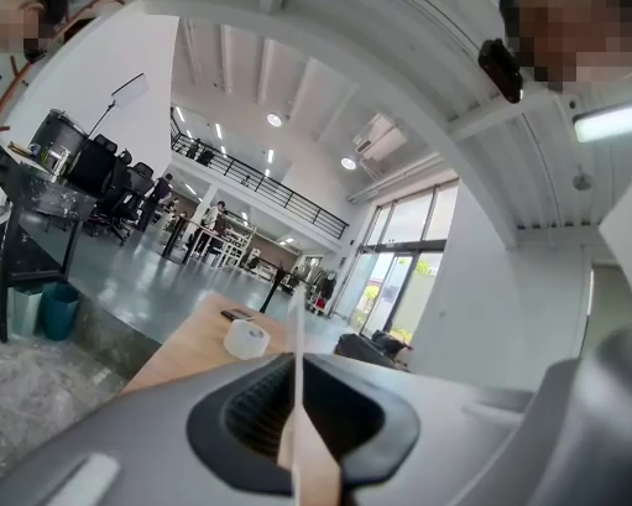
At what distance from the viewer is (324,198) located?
6337 mm

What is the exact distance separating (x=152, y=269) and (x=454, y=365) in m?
4.215

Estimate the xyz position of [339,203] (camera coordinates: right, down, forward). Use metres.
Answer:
(0.837, -1.731, 6.477)

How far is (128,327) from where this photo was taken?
70.0 centimetres

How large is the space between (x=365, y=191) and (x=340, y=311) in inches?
153.15

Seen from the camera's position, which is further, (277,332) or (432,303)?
(432,303)

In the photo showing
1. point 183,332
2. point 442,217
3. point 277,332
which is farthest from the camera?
point 442,217

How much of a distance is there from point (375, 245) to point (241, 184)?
14.857ft

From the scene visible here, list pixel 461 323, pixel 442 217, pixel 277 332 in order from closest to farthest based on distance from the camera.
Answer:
pixel 277 332 → pixel 461 323 → pixel 442 217

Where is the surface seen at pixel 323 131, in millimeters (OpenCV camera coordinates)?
(306, -3812, 5362)

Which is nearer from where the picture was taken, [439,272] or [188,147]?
[439,272]

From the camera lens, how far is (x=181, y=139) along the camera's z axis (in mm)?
4614

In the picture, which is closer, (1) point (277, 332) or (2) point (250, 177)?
(1) point (277, 332)

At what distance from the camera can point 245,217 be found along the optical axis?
19.656 ft

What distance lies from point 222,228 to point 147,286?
3432 mm

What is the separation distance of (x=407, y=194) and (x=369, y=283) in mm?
2863

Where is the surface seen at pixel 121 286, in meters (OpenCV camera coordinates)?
(-1.520, 0.252, 1.005)

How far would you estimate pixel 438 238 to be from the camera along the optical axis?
3.849 m

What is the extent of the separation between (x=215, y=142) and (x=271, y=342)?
677.0cm

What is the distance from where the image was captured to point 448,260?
3073 mm

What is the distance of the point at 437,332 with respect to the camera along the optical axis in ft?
8.651

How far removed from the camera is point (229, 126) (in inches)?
194.74

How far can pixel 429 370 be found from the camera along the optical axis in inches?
93.99
